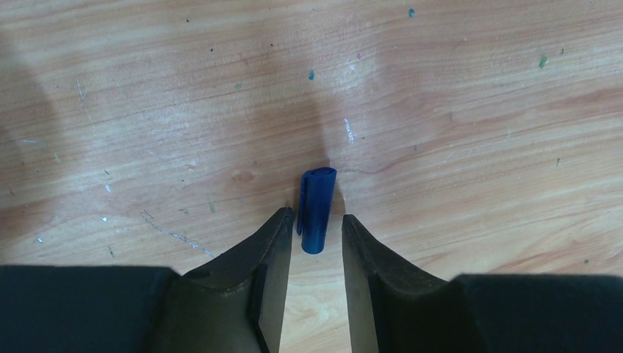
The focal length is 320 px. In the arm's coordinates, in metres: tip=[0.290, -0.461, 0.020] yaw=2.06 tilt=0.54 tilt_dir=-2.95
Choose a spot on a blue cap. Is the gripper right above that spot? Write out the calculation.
Blue cap: at (314, 200)
Going straight down, the gripper lands at: (315, 219)
Offset right in the image ≈ -0.001 m
Offset up in the image ≈ 0.012 m
Image right, in the arm's axes = (cos(yaw), sin(yaw)) = (cos(2.06), sin(2.06)) = (-0.470, 0.883)
Image up, in the arm's axes = (-sin(yaw), cos(yaw)) = (-0.883, -0.470)
Move = offset right × image right + offset up × image up = -0.001 × (-0.470, 0.883) + 0.012 × (-0.883, -0.470) = (-0.010, -0.007) m
New position = tip + move = (0.290, -0.461) + (-0.010, -0.007) = (0.280, -0.468) m
Length of the move = √((-0.010)² + (-0.007)²) = 0.012 m
Lined up (within 0.02 m)? 0.012 < 0.02, so yes
